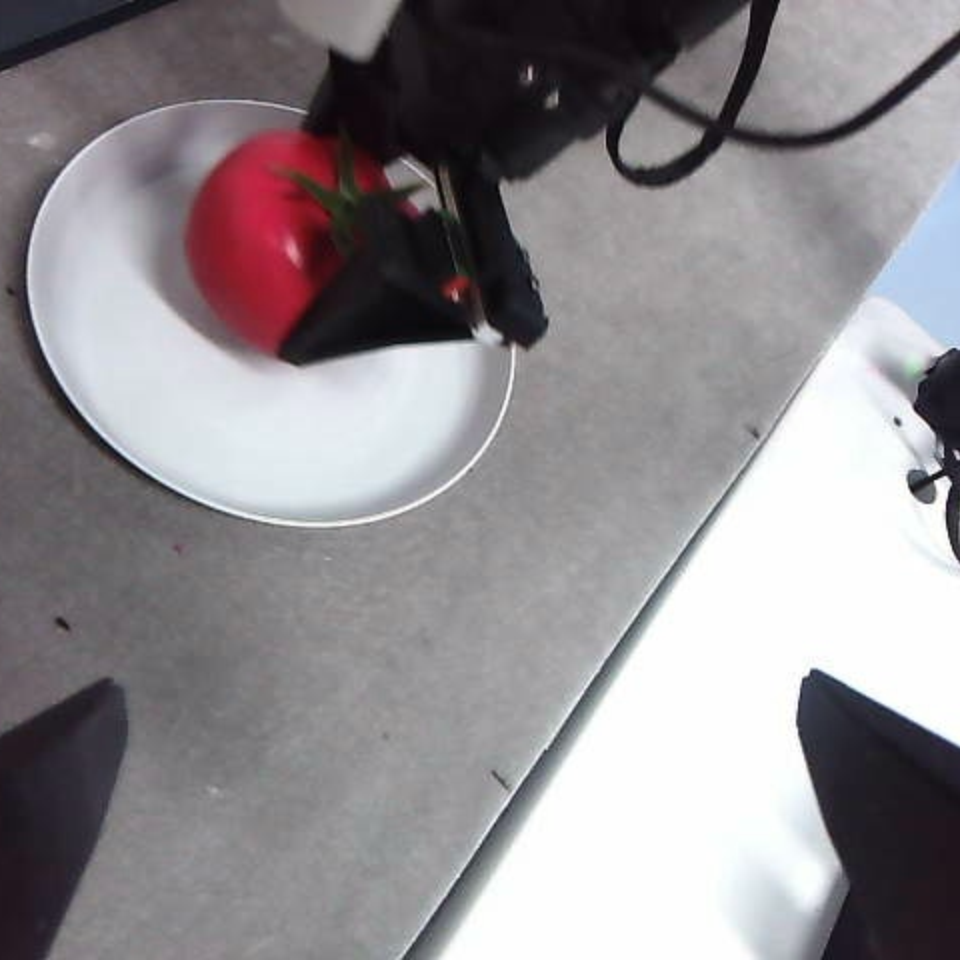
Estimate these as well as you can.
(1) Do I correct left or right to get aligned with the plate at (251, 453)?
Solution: Easy: left.
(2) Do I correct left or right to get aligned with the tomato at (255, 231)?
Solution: Easy: left.
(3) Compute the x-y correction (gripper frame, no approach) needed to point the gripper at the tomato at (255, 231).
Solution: It's 7.1 centimetres to the left and 4.3 centimetres up in the gripper's frame.
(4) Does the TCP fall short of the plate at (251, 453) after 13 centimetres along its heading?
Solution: Yes
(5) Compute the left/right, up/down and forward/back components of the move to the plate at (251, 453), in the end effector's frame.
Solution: In the tool frame, the offset from the fingertips to the plate at (251, 453) is 8.0 centimetres to the left, 3.7 centimetres down and 21.3 centimetres forward.
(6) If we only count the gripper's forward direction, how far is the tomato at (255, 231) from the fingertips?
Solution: That'd be 20.9 centimetres.
